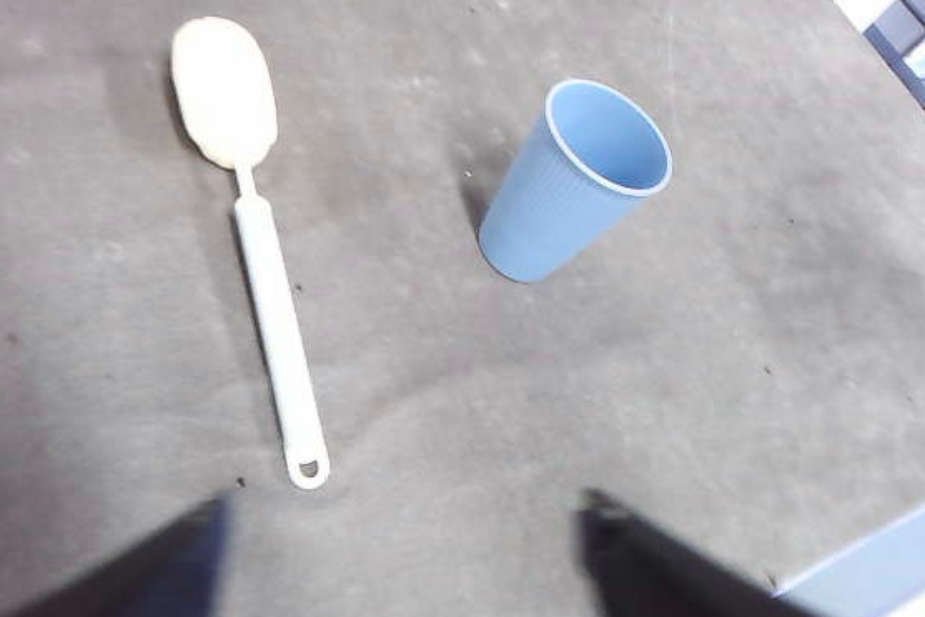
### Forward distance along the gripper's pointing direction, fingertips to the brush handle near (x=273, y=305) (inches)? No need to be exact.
Roughly 10 in.

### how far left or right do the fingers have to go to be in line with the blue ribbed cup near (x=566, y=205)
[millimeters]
Right: 88 mm.

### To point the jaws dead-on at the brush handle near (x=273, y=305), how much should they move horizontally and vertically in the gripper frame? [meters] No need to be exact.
Left: 0.07 m and down: 0.04 m.

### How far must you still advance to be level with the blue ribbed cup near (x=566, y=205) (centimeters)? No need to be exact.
Roughly 31 cm.

